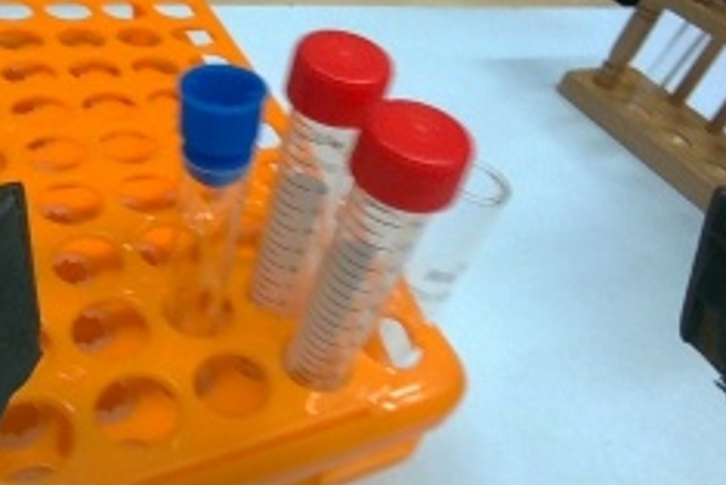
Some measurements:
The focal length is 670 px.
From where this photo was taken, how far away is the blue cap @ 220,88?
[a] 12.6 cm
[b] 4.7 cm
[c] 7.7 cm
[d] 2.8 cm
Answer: a
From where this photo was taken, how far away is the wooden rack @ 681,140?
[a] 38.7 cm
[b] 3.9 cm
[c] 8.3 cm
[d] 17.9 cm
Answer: a
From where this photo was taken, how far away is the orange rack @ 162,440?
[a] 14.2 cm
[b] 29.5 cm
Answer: a
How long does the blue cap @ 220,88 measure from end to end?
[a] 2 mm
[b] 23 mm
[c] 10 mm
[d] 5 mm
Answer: b
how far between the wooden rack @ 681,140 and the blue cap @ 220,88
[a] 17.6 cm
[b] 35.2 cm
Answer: b
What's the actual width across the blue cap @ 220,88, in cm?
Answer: 1.4 cm
